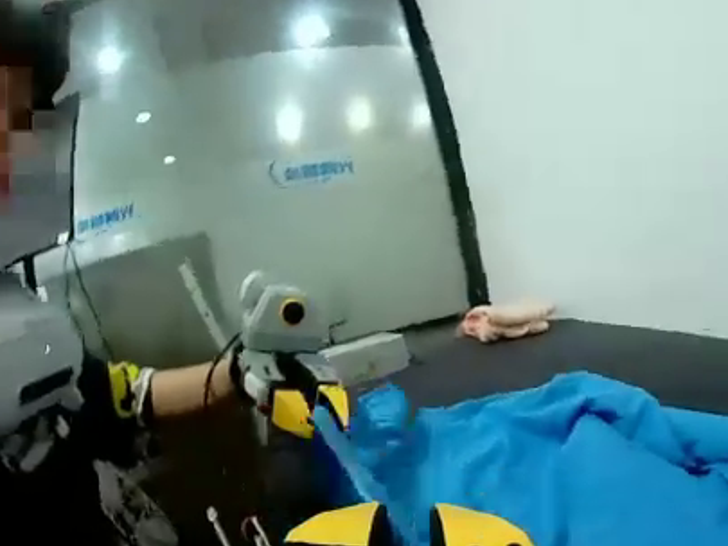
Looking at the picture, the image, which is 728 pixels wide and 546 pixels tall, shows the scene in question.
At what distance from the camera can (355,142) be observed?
111.2 cm

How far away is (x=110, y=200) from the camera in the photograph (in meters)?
0.921

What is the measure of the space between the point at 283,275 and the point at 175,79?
0.734 meters

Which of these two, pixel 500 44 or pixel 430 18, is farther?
pixel 430 18

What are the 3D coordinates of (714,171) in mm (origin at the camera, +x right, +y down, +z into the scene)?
(537, -193, 395)

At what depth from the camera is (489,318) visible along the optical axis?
76.4cm

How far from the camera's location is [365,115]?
44.23 inches

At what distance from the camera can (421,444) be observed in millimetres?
346

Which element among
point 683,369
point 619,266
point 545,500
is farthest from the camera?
point 619,266

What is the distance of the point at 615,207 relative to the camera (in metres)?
0.627

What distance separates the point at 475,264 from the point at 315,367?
902 millimetres

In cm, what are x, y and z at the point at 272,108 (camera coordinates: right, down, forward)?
(-28.5, -50.2, 105.6)

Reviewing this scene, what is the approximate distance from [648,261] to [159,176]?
1.216 meters

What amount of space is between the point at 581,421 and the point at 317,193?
37.44 inches

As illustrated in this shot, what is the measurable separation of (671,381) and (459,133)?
3.247 feet

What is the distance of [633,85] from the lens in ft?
1.663

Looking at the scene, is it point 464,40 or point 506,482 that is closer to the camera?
point 506,482

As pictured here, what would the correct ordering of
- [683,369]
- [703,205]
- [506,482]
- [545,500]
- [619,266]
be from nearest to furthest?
[545,500] < [506,482] < [683,369] < [703,205] < [619,266]

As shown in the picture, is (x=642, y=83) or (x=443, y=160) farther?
(x=443, y=160)

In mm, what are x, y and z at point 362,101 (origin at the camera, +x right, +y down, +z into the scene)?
(-19, -547, 1124)

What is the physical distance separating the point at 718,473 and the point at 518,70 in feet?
3.066

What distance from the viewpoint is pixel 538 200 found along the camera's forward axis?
85.7 cm

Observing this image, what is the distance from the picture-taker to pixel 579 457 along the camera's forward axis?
0.216 meters
